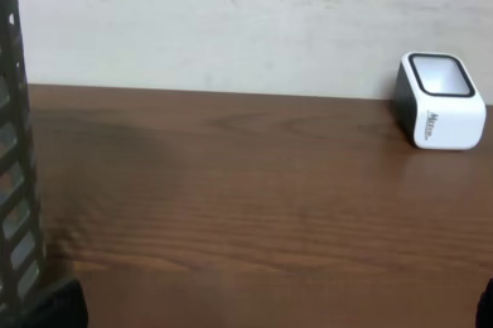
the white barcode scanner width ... 11.4 centimeters
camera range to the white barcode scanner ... 47.8 centimeters
